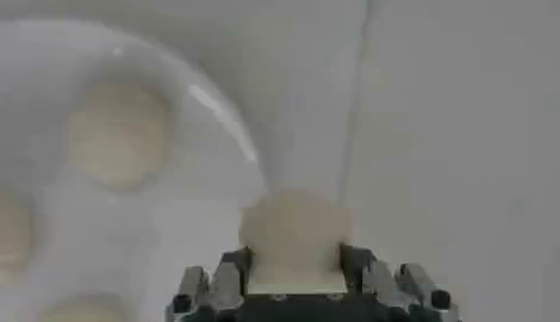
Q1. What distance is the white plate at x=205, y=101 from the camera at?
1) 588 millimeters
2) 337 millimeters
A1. 2

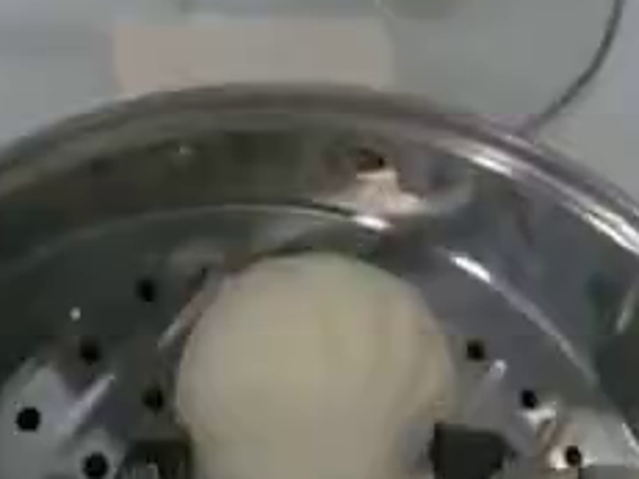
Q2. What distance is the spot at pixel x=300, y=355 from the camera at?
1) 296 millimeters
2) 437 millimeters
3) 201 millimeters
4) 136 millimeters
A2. 3

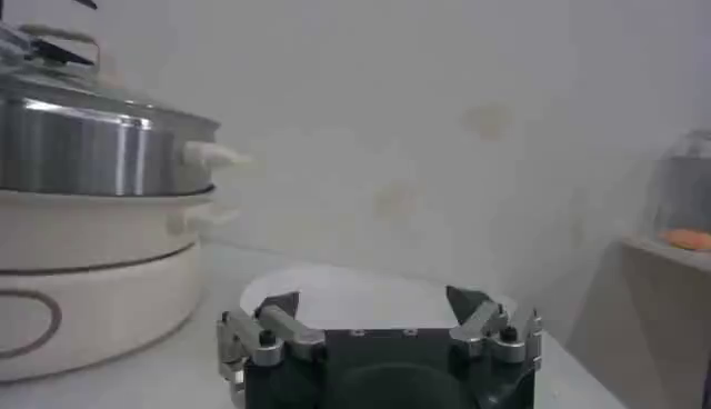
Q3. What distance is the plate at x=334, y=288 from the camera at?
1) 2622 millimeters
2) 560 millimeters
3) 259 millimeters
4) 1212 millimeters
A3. 2

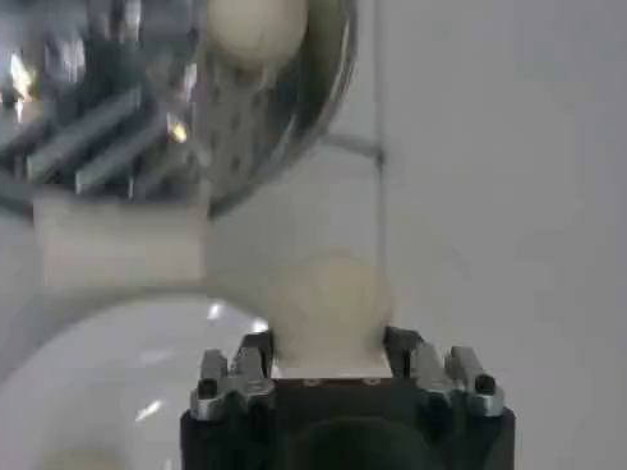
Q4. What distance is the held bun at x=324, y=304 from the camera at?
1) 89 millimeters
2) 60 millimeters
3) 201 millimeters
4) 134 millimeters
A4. 3

